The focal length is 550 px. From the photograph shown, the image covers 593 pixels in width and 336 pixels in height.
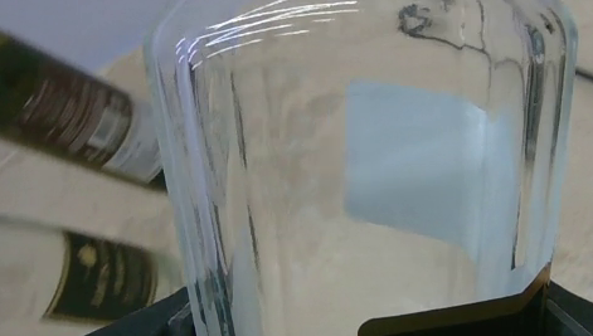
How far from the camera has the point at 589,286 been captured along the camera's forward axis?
0.29 meters

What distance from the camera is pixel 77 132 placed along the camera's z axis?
438mm

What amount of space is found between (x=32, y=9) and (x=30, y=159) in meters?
0.19

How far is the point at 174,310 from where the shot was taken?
4.11 inches

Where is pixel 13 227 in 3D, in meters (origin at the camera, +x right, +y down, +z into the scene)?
(-0.186, 0.038, 0.399)

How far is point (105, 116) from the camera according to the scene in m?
0.45

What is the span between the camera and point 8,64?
398mm

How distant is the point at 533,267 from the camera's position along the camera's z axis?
12.51 inches

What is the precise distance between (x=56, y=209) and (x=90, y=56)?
0.19 meters

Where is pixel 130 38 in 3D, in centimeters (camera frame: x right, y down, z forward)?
(-19.1, -15.3, 66.7)

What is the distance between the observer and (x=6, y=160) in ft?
2.47

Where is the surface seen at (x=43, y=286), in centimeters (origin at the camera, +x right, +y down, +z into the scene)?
(-16.5, 7.7, 39.5)

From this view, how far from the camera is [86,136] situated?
44.4 centimetres

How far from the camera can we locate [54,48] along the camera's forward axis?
0.69m

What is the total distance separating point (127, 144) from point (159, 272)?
108 millimetres
